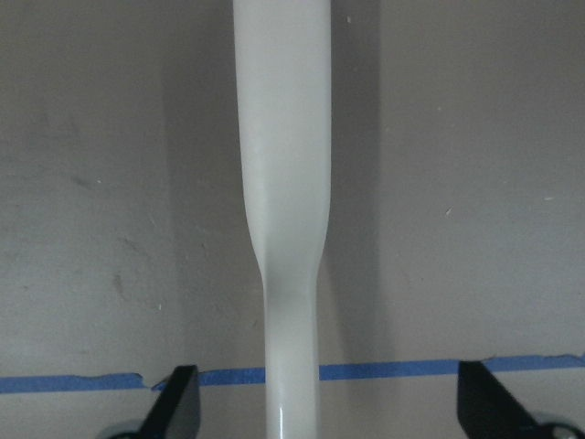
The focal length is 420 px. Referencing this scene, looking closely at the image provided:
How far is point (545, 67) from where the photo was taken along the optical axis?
9.20 inches

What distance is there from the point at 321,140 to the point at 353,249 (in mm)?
81

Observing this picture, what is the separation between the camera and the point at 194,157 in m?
0.227

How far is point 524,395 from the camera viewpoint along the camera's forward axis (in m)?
0.266

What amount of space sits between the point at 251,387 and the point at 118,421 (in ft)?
0.264

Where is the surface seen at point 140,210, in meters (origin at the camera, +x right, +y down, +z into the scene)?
(-0.086, -0.003, 0.229)

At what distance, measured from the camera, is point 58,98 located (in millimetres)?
217

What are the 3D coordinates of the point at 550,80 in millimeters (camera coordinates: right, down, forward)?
(141, -76, 235)

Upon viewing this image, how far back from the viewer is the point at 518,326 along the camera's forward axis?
0.258 m

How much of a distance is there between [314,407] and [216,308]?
0.280ft

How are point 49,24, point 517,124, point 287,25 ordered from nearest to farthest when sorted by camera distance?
point 287,25
point 49,24
point 517,124

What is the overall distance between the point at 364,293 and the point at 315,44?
0.457ft

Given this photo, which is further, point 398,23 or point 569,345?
point 569,345

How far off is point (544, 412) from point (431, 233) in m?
0.144

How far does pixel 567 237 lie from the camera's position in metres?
0.251

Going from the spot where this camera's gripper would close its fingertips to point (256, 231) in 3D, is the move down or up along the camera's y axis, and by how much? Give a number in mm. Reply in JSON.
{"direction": "up", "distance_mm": 53}

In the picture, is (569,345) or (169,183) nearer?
(169,183)

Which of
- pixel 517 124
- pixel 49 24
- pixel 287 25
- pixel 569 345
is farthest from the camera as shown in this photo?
pixel 569 345

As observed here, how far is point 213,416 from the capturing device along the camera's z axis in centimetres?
25.2

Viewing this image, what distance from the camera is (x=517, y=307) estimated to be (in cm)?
25.6

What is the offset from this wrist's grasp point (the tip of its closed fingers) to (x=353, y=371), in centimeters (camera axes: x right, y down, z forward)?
(2.2, 3.3, 9.4)

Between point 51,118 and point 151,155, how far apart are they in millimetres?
53

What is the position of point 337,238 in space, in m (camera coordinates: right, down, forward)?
(0.023, 0.012, 0.239)

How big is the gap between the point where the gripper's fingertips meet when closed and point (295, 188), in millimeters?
76

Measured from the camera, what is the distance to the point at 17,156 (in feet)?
0.721

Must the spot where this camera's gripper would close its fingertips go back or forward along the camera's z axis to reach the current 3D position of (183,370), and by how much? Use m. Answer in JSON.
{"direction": "back", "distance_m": 0.021}
